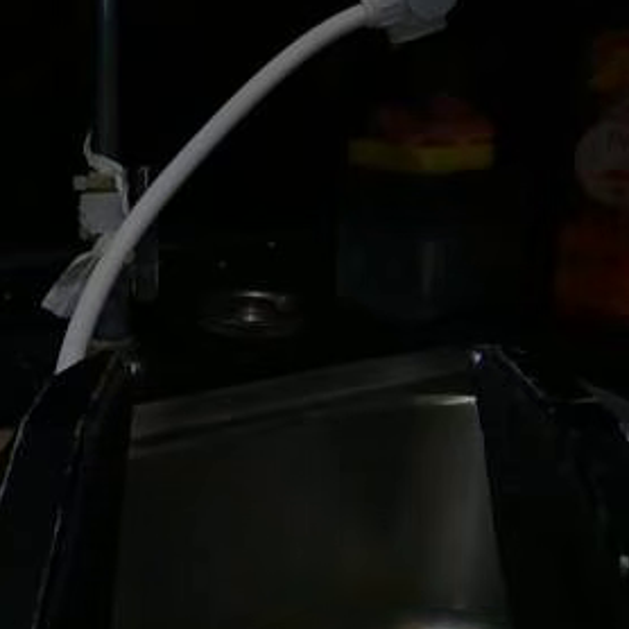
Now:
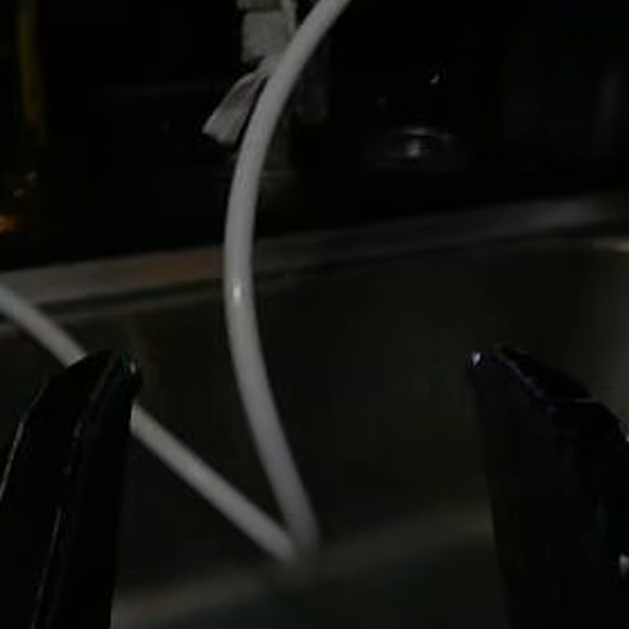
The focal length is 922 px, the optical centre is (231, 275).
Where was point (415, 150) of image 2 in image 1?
[250, 315]
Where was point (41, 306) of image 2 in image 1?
out of view
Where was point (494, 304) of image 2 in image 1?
[327, 465]
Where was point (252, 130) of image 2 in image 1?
[75, 325]
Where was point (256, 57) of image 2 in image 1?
[94, 235]
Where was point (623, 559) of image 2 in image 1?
on the gripper
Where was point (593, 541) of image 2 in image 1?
on the gripper
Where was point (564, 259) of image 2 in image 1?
[391, 418]
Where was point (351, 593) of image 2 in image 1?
out of view
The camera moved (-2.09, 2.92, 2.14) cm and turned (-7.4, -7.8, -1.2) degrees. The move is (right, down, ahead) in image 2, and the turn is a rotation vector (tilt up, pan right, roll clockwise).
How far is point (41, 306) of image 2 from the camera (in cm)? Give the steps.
In image 1: out of view, so can't triangulate
Estimated depth ≈ 46.0 cm
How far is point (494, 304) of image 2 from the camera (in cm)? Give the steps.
In image 1: (327, 465)
Lens distortion: small
With the camera's turn undone = (327, 465) rotated by (7.4, 7.8, 1.2) degrees = (451, 350)
Parallax in y = 350 - 304 = 46 px
Pixels from centre = 350 - 275 = 75 px
Depth = (focal length × move down - pixels from centre × move ahead) / parallax = (922 × 2.92 - 75 × 2.14) / 46 = (2692.24 - 160.5) / 46 = 2531.74 / 46 = 55.0 cm
